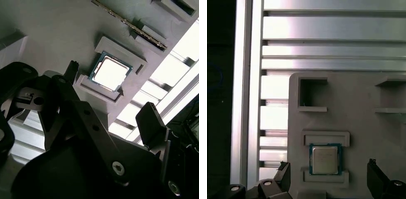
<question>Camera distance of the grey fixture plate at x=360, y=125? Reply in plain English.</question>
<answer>About 199 mm.</answer>
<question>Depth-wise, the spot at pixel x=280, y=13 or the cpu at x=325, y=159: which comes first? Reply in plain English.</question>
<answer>Looks like the cpu at x=325, y=159.</answer>
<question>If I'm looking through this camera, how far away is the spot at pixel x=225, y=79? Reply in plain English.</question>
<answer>I'd estimate 1139 mm.</answer>
